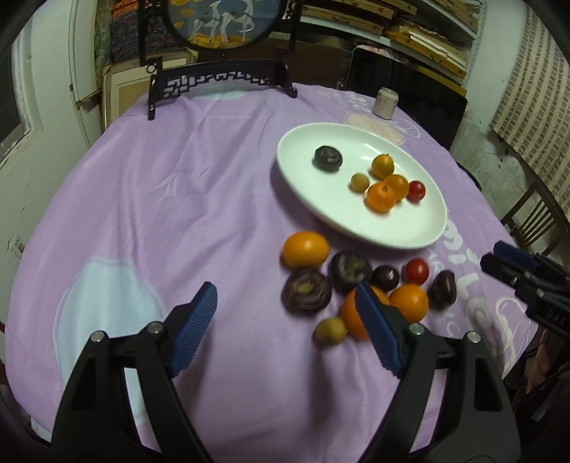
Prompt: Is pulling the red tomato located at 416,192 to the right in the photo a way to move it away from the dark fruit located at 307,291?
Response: Yes.

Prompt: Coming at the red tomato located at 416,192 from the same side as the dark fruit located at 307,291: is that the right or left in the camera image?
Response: Left.

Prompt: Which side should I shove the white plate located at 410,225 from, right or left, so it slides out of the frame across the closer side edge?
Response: Left.

